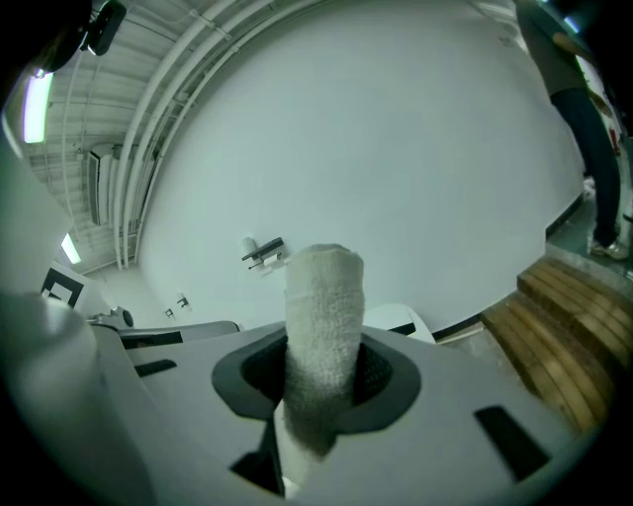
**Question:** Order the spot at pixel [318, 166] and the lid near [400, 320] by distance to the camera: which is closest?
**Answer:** lid near [400, 320]

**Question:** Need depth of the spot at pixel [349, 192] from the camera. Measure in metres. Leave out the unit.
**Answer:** 0.693

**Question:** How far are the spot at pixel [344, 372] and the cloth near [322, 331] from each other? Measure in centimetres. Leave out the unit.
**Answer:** 2.7

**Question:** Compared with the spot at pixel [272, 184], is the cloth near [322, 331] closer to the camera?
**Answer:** yes

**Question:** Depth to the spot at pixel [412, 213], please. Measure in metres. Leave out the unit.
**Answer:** 0.633

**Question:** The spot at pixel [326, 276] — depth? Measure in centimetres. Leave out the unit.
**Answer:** 7.6

